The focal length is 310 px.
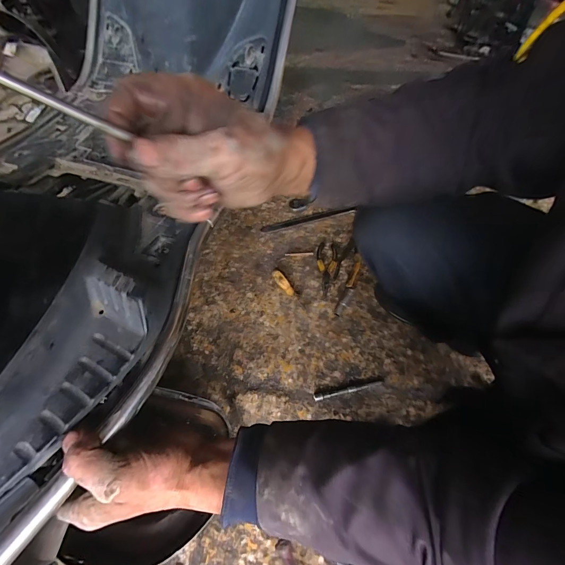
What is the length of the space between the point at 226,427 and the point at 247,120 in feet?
1.75

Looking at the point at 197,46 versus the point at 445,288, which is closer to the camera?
the point at 445,288

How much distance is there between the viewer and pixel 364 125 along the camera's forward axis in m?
0.24

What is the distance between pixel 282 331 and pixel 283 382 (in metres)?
0.12

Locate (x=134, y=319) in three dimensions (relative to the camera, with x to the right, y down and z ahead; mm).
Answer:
(-142, 35, 298)

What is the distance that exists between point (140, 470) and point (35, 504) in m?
0.07

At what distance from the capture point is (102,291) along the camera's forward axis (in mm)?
311

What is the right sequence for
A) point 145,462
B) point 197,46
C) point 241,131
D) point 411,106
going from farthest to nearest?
point 197,46 > point 411,106 > point 145,462 > point 241,131

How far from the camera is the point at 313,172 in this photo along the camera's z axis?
0.25 meters

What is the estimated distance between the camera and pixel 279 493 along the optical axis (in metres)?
0.24

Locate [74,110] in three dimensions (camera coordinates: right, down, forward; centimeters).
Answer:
(-10.3, -8.6, 15.4)

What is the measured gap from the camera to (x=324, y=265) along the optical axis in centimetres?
80.7

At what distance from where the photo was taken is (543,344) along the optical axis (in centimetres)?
22.8

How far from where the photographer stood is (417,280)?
415 mm

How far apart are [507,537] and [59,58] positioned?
4.988 feet

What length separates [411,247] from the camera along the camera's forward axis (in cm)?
38.5

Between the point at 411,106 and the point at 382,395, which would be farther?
the point at 382,395

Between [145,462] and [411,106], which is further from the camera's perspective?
[411,106]

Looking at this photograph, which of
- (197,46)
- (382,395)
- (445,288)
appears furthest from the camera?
(382,395)

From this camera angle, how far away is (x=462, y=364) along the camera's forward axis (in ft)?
2.29

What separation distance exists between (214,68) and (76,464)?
0.67 meters

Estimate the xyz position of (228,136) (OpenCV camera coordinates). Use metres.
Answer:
(-0.032, -0.086, 0.182)

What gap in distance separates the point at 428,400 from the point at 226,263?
0.57m
